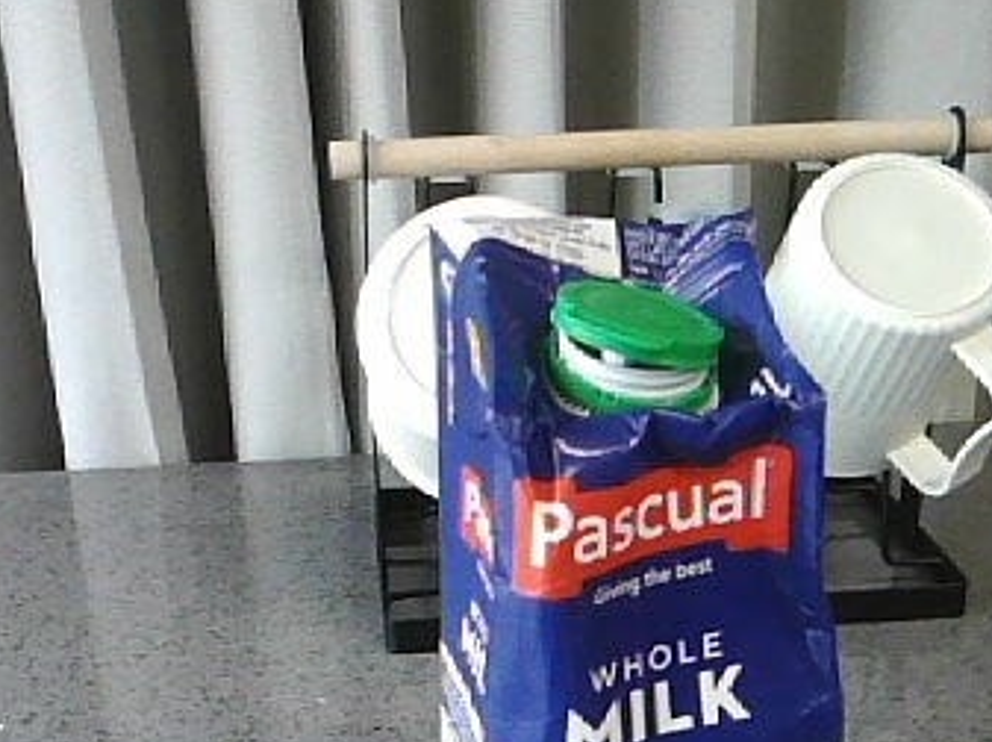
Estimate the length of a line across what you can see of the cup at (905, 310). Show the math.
Real size ≈ 12.0 cm
Edge pixels: (855, 159), (962, 483)
Apparent size = √((962 − 855)² + (483 − 159)²) = 341 px
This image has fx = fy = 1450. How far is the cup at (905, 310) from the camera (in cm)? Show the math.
Depth = focal length × real size / apparent size = 1450 × 12.0 / 341 = 51.0 cm
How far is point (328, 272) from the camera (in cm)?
69.4
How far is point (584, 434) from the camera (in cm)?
24.0
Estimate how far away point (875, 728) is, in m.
0.487
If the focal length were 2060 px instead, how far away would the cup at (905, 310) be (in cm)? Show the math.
Depth = focal length × real size / apparent size = 2060 × 12.0 / 341 = 72.5 cm
